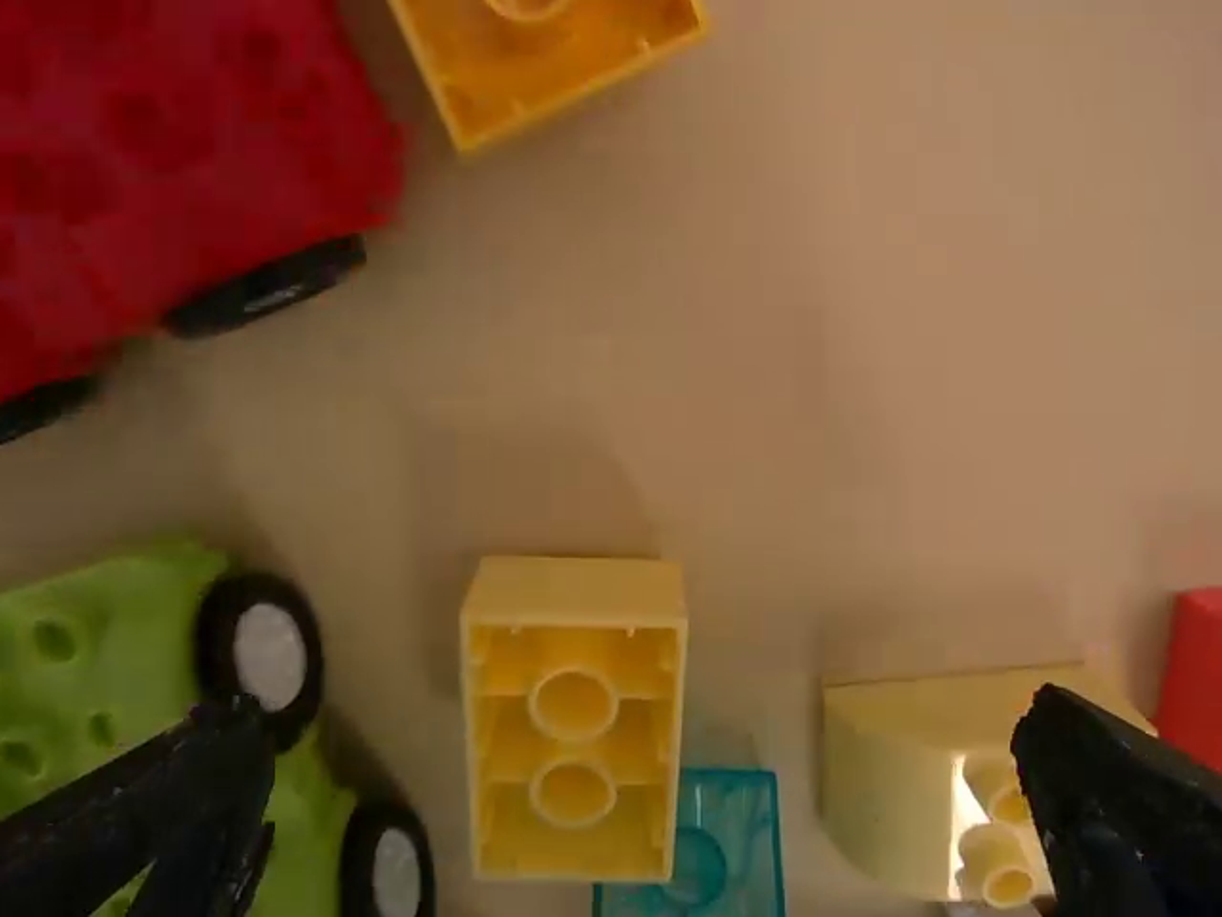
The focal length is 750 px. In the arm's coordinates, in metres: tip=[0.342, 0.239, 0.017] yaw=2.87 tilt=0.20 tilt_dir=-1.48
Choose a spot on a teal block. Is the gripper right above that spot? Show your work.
Teal block: at (736, 841)
Where the gripper would land: (639, 666)
Error right in the image ≈ 0.016 m
Error up in the image ≈ -0.040 m
Image right, in the arm's axes = (cos(yaw), sin(yaw)) = (cos(2.87), sin(2.87)) = (-0.963, 0.268)
Image up, in the arm's axes = (-sin(yaw), cos(yaw)) = (-0.268, -0.963)
Move = error right × image right + error up × image up = 0.016 × (-0.963, 0.268) + (-0.040) × (-0.268, -0.963) = (-0.005, 0.043) m
New position = tip + move = (0.342, 0.239) + (-0.005, 0.043) = (0.337, 0.282) m
Length of the move = √((-0.005)² + 0.043²) = 0.043 m
Lined up (within 0.02 m)? 0.043 ≥ 0.02, so no
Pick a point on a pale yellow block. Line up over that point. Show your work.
Pale yellow block: at (936, 784)
Where the gripper would land: (639, 666)
Error right in the image ≈ 0.049 m
Error up in the image ≈ -0.026 m
Image right, in the arm's axes = (cos(yaw), sin(yaw)) = (cos(2.87), sin(2.87)) = (-0.963, 0.268)
Image up, in the arm's axes = (-sin(yaw), cos(yaw)) = (-0.268, -0.963)
Move = error right × image right + error up × image up = 0.049 × (-0.963, 0.268) + (-0.026) × (-0.268, -0.963) = (-0.040, 0.038) m
New position = tip + move = (0.342, 0.239) + (-0.040, 0.038) = (0.302, 0.277) m
Length of the move = √((-0.040)² + 0.038²) = 0.055 m
Lined up to begin with (within 0.02 m)? 0.055 ≥ 0.02, so no
